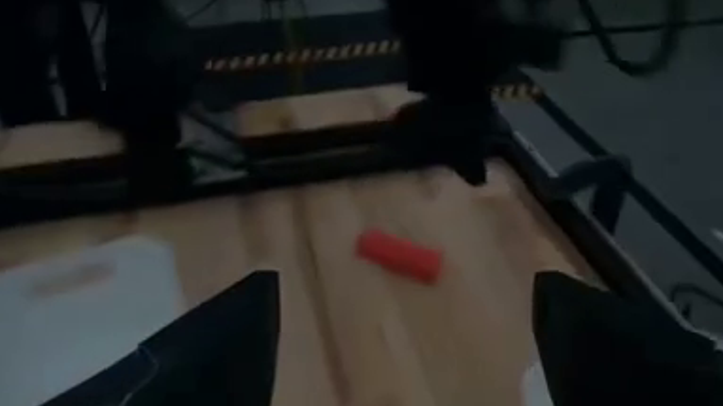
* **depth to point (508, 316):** 0.498m
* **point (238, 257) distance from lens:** 0.541m
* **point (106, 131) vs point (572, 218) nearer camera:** point (572, 218)
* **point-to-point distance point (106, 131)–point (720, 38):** 3.365m
